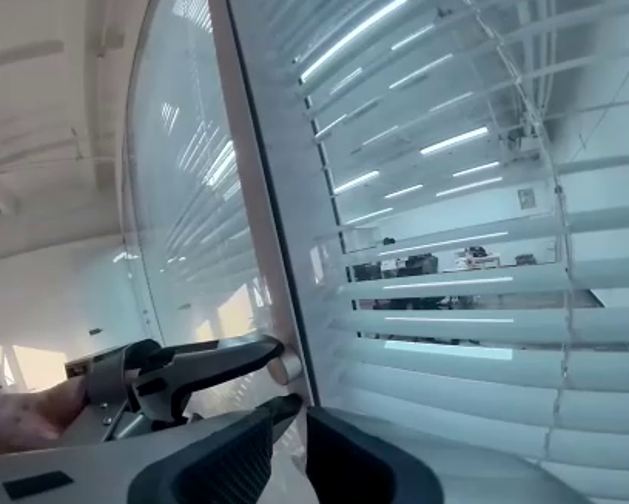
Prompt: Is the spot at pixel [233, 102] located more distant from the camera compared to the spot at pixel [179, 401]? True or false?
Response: True

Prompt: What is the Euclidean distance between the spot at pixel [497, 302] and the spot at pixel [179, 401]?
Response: 208 mm

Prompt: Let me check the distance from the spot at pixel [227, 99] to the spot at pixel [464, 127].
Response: 213 mm

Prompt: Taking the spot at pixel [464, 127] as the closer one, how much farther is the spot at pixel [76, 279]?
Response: 2372 mm

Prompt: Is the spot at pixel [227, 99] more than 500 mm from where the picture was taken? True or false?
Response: False

